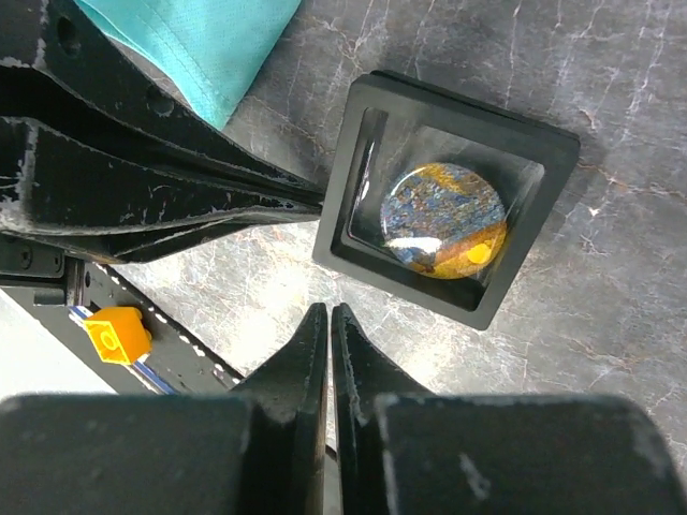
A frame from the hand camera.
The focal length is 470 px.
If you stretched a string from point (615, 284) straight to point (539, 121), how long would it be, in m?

approximately 0.060 metres

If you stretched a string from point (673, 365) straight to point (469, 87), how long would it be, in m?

approximately 0.117 metres

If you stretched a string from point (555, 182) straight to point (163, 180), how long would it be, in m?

approximately 0.113 metres

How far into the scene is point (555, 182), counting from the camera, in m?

approximately 0.136 metres

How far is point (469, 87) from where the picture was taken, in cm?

approximately 15.1 centimetres

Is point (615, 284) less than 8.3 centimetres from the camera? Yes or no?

no

